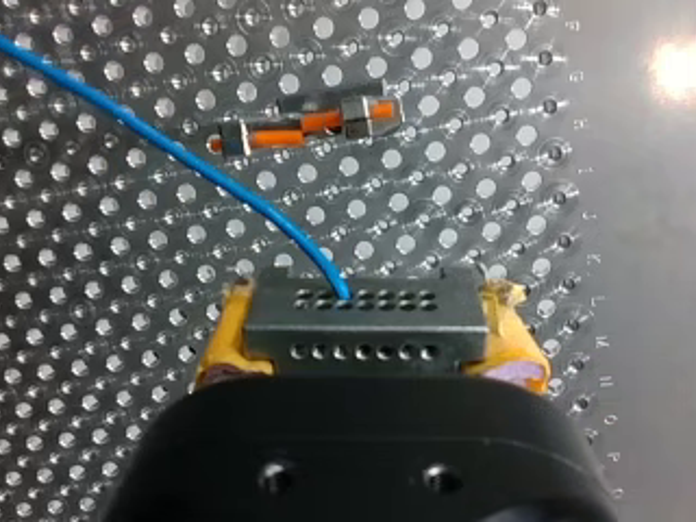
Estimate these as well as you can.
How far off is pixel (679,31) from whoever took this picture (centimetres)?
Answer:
About 29.4 cm from the camera.
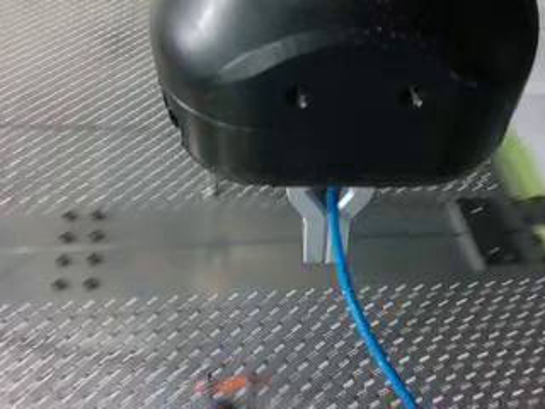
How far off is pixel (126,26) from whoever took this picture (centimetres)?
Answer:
About 82.9 cm from the camera.
